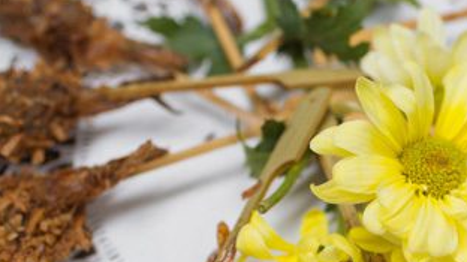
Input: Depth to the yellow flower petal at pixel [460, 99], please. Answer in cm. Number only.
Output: 45.7
